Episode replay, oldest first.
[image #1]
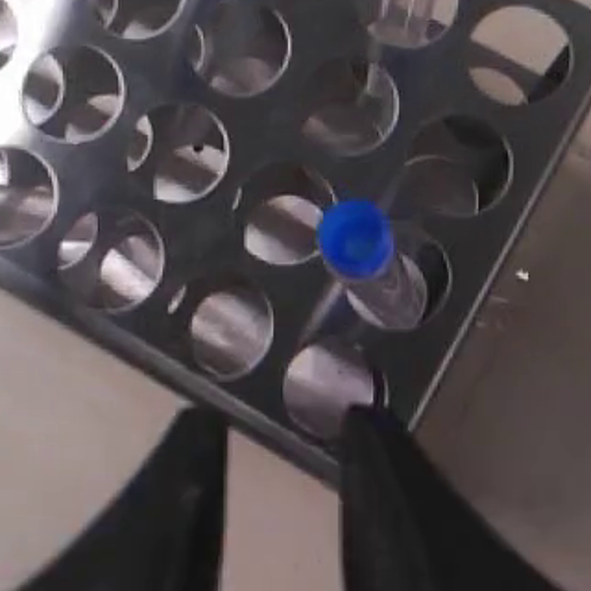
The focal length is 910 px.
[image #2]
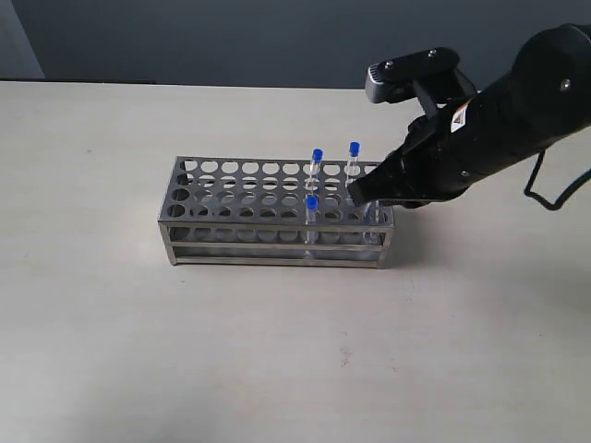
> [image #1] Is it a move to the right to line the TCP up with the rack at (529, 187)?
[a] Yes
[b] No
a
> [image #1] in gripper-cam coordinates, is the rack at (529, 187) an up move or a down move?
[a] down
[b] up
b
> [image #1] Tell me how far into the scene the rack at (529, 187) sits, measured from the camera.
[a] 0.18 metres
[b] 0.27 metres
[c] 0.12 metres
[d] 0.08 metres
a
